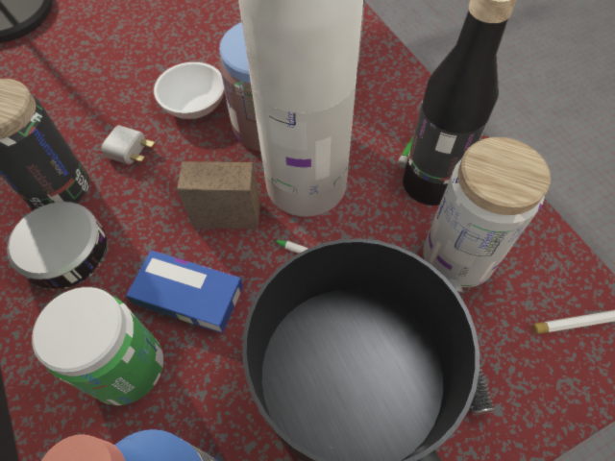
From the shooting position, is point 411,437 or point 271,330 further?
point 271,330

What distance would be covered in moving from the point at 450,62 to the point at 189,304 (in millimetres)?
305

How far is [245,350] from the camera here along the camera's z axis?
0.356m

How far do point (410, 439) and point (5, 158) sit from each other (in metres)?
0.428

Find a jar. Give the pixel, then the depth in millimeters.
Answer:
[97, 346], 343 millimeters

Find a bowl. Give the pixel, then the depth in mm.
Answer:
(189, 89), 612 mm

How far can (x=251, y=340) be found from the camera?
0.378 metres

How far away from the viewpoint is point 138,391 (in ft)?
1.356

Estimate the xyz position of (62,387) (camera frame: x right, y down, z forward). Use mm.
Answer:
(-216, 139, 438)

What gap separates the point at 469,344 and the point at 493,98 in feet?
0.657

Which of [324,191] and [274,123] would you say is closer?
[274,123]

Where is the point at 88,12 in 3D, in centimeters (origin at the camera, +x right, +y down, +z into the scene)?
(-30.7, -30.6, 69.6)

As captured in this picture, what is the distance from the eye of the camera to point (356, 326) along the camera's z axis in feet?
1.502

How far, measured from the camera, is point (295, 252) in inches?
19.61

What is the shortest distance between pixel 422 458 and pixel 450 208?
7.39 inches

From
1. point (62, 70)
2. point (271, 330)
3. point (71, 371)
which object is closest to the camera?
point (71, 371)

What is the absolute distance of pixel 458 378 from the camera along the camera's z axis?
384 millimetres

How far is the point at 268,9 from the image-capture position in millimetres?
320

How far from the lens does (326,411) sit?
0.421 meters
